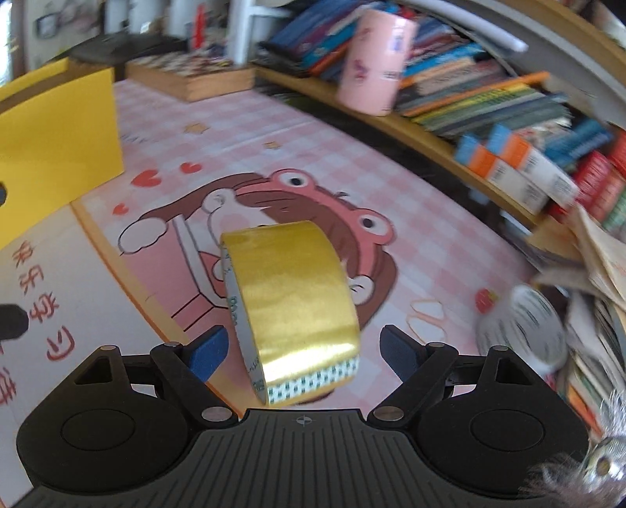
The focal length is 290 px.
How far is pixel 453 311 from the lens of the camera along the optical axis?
223mm

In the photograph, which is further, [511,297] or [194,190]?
[194,190]

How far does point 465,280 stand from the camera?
9.86 inches

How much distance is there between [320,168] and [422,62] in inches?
9.96

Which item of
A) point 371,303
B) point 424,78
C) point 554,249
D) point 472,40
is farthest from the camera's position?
point 424,78

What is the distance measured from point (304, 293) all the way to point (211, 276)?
0.111 metres

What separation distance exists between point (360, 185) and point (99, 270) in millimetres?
271

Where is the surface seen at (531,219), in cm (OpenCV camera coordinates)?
(30.6, -5.5, 30.0)

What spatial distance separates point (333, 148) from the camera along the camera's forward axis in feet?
1.198

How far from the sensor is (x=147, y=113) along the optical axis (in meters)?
0.359

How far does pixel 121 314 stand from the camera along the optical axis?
166 mm

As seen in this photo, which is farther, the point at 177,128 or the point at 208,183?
the point at 177,128

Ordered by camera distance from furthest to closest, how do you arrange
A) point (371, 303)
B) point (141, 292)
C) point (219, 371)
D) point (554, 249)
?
point (554, 249)
point (371, 303)
point (141, 292)
point (219, 371)

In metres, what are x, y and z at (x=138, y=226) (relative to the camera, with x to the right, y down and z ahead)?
(-0.137, -0.028, 0.216)

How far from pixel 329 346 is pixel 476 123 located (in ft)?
1.337

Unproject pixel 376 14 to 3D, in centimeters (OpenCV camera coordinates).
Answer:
(9.9, -33.2, 28.0)

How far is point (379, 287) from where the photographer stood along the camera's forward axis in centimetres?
22.4

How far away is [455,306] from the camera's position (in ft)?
0.742

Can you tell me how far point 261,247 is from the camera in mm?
119

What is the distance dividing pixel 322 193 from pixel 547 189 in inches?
11.92

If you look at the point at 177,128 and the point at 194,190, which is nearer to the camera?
the point at 194,190

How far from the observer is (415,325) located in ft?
0.679

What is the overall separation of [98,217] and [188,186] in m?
0.093
